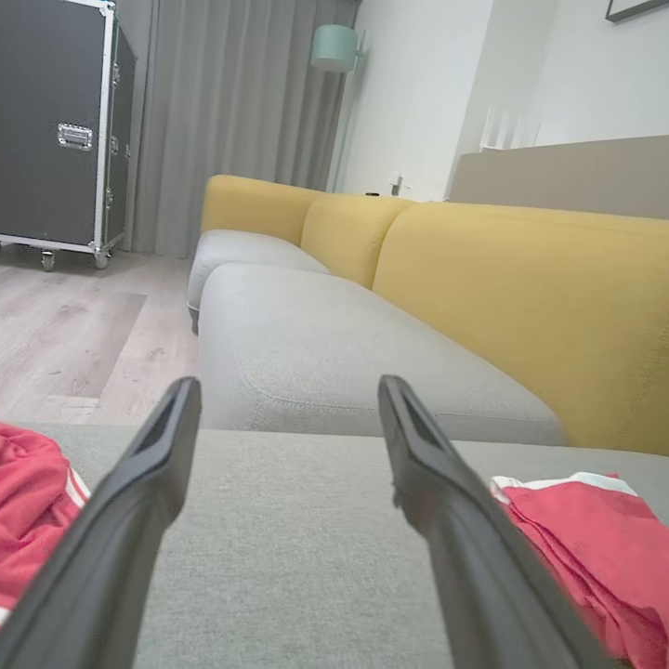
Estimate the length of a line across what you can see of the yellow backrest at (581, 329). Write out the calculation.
Real span ≈ 41.6 cm
Endpoints: (564, 432), (602, 215)
Apparent span = √((602 − 564)² + (432 − 215)²) = 220 px
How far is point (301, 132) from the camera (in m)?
3.390
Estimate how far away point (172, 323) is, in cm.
191.5
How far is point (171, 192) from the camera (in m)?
3.346
